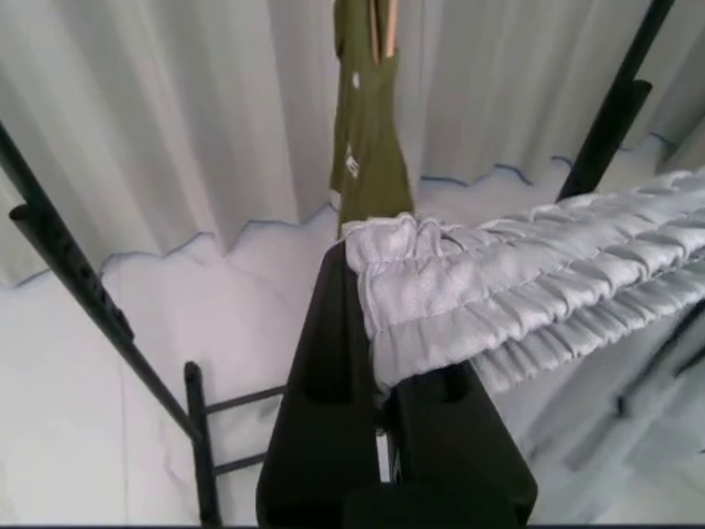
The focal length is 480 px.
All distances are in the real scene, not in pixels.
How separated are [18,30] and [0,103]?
6.33 inches

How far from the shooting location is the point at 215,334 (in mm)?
1213

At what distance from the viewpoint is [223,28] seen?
0.98 m

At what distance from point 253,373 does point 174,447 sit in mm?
240

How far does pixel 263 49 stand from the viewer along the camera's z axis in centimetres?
101.6

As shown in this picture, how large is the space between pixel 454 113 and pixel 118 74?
0.87 metres

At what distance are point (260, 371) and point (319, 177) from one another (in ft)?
1.88

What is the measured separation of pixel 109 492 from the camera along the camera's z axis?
0.97 metres

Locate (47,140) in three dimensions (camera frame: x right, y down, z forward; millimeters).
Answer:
(-696, -284, 1034)

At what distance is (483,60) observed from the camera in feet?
4.08

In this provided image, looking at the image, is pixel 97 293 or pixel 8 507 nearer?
pixel 97 293

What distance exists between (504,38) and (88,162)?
1.07 m

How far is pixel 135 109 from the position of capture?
104.7 centimetres

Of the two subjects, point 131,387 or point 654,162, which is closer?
point 131,387

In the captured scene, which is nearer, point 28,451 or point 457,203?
point 28,451

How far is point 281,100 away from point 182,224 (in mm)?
481

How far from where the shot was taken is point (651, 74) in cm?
147.1

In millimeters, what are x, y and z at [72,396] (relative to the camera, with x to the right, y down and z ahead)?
(-677, 319, 1098)

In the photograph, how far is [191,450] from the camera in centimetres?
103.1

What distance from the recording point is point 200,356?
1173 millimetres

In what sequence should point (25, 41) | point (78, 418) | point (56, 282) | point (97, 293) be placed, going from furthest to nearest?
point (56, 282) → point (78, 418) → point (25, 41) → point (97, 293)

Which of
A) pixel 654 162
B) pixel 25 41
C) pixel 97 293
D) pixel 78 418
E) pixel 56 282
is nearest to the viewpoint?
pixel 97 293

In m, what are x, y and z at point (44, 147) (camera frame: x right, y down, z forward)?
(-0.707, -0.269, 1.039)
